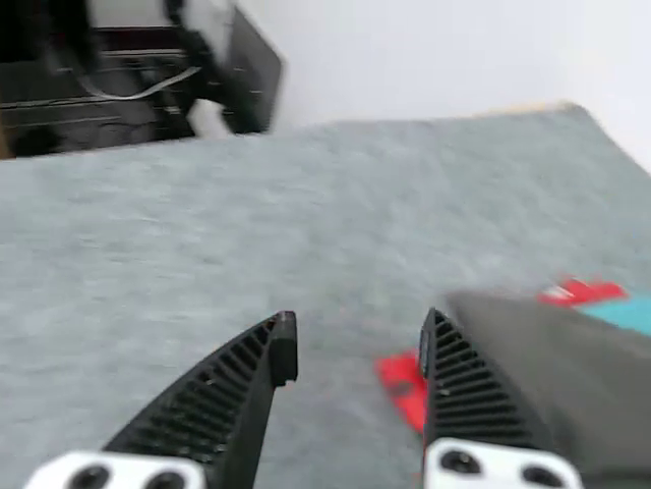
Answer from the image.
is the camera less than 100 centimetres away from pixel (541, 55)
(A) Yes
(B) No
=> A
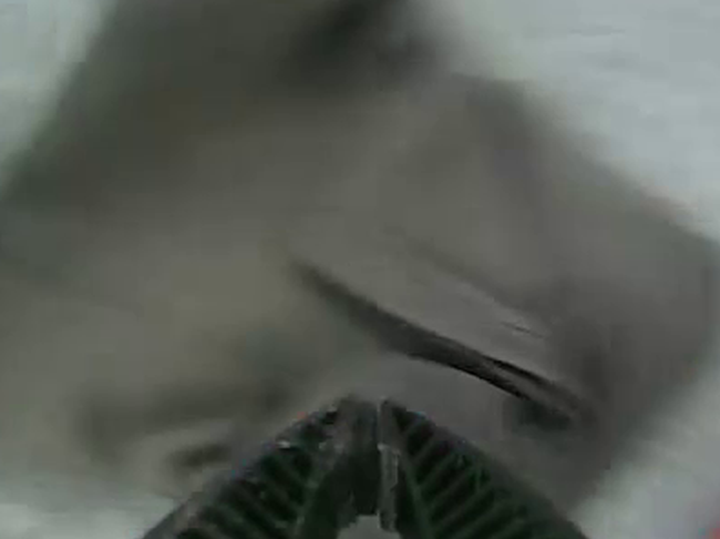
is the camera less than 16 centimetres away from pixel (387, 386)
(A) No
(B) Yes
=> A
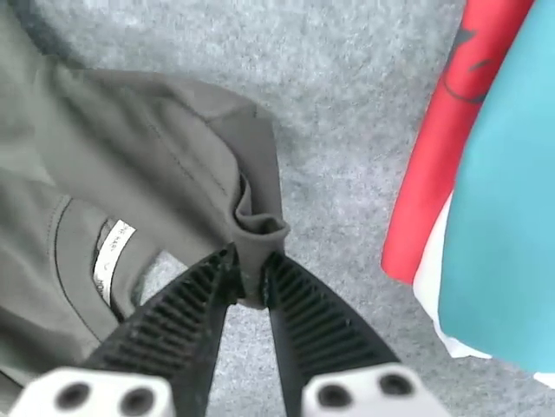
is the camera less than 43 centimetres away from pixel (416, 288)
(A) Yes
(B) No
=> A
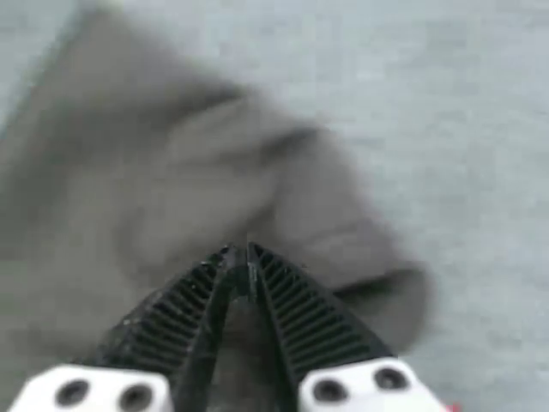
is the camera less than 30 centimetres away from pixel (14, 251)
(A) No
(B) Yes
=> B
